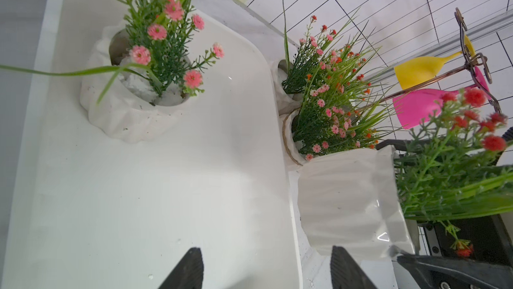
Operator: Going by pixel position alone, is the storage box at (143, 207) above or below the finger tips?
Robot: above
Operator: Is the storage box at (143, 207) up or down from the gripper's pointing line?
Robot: down
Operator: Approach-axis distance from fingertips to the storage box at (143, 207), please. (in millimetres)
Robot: 104mm
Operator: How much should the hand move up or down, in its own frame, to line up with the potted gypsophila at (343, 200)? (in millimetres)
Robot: 37mm down
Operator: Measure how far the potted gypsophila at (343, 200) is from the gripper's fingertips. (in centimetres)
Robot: 10.5cm
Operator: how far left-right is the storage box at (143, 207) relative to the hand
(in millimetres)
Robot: 122mm left
